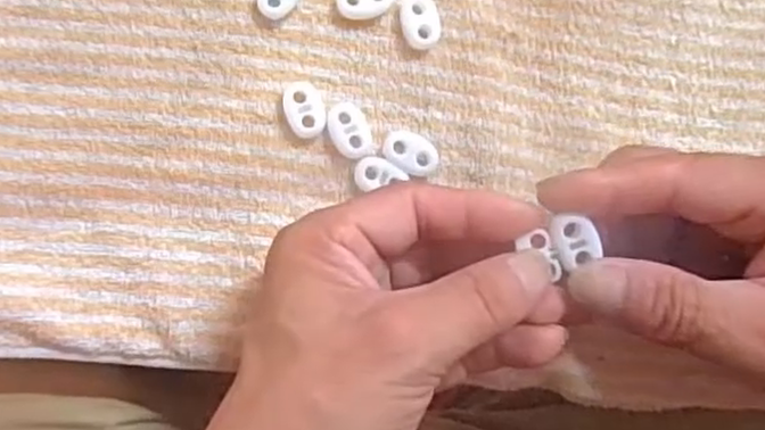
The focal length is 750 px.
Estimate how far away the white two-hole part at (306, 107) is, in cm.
29.6
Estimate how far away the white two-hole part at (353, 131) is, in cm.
29.6
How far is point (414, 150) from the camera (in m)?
0.293
